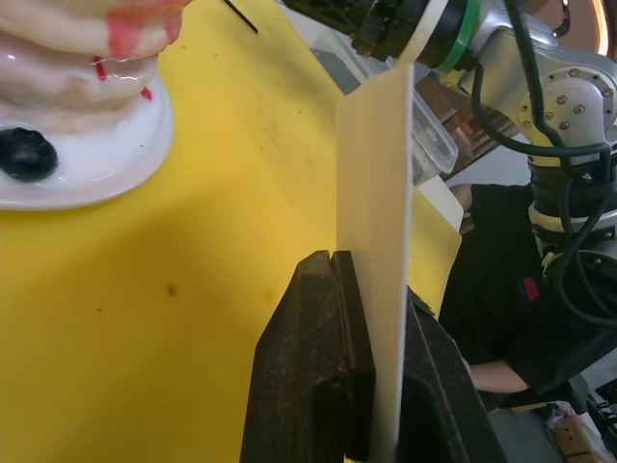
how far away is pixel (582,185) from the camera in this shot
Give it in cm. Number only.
26.2
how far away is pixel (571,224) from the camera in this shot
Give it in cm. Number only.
27.6
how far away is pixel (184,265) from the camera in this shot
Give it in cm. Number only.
13.1
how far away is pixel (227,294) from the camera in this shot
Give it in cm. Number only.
13.8
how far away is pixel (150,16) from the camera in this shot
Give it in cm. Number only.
10.0
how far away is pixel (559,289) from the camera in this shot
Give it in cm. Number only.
28.8
